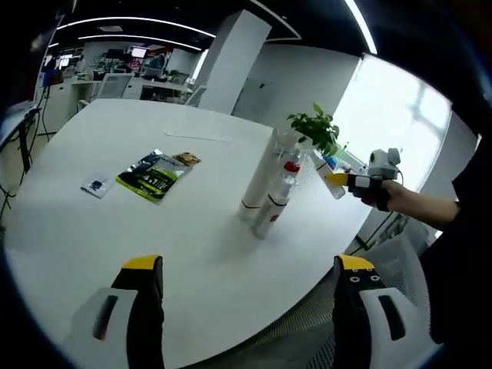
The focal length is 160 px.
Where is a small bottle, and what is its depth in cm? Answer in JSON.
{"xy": [275, 203], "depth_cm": 25.0}
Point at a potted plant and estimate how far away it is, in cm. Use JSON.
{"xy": [318, 128], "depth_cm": 93.2}
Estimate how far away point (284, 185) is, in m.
0.242
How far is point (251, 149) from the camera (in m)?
0.692
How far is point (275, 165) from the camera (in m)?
0.260
